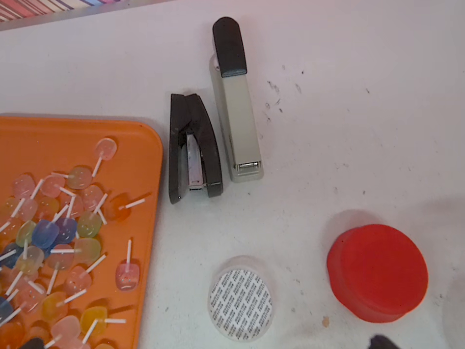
To slide the white seal disc until it touches the red lid, which way, right or left, must the white seal disc be pushed as seen in the image?
Right
If the white seal disc stays put and the red lid is nudged sideways toward it, is the red lid nudged right or left?
Left
